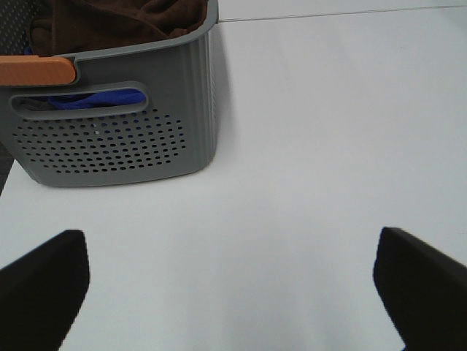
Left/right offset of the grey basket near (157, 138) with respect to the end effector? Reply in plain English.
The TCP must translate sideways to align with the grey basket near (157, 138), by 7.6 cm to the left.
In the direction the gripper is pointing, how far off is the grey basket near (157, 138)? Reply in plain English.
Counting only the direction the gripper points, the grey basket near (157, 138) is ahead of the jaw tips by 26.9 cm.
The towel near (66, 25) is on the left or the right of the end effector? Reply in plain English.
To grasp the towel near (66, 25), the jaws have to slide left.
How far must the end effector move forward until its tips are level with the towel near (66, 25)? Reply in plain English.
Projected onto the approach axis, the distance from the fingertips to the towel near (66, 25) comes to 38.9 cm.
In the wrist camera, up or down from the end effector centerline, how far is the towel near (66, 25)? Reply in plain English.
In the wrist view, the vertical jog that puts the tool tip in line with the towel near (66, 25) is 6.7 cm up.
